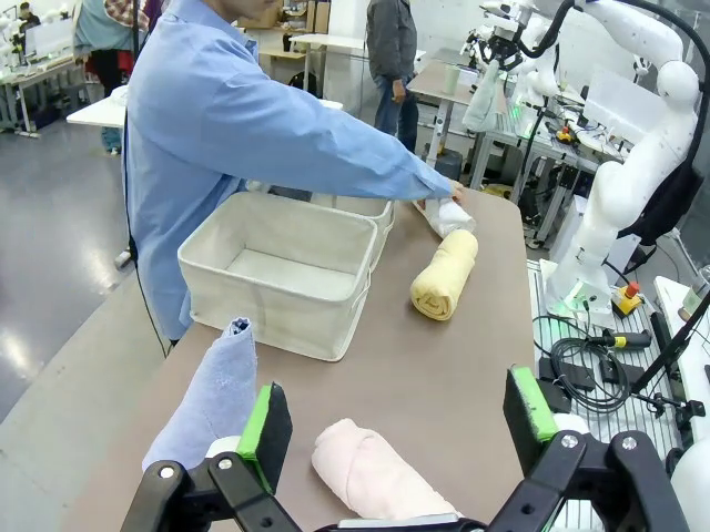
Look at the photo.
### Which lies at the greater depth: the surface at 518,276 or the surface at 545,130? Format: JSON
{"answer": "surface at 545,130"}

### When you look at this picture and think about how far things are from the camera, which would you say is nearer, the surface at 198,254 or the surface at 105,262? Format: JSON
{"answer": "surface at 198,254"}

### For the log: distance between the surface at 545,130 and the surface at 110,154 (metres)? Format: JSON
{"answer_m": 3.43}

